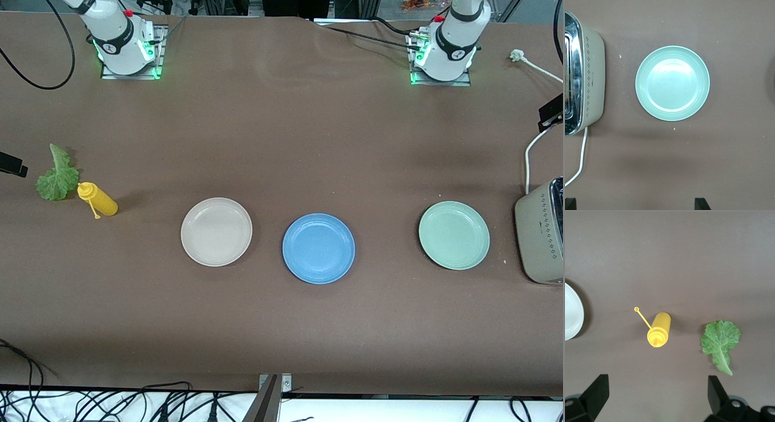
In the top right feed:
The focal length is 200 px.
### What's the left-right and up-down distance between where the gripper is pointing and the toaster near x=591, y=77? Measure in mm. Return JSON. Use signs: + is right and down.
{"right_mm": -116, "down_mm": -144}

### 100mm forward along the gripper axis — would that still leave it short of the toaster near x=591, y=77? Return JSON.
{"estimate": true}

